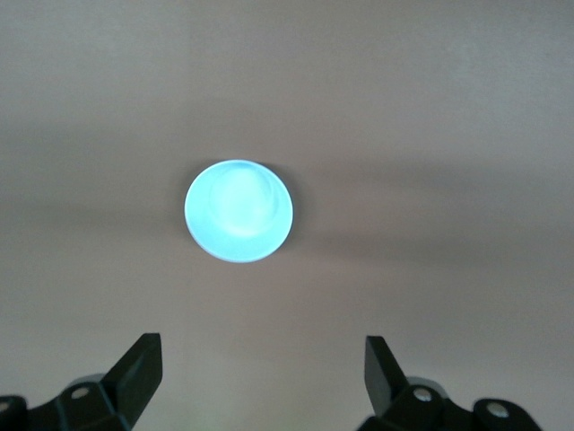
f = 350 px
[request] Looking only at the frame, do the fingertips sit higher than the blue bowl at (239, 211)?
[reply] no
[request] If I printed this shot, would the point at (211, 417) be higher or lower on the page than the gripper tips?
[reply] lower
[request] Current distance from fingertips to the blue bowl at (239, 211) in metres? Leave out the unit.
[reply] 0.277
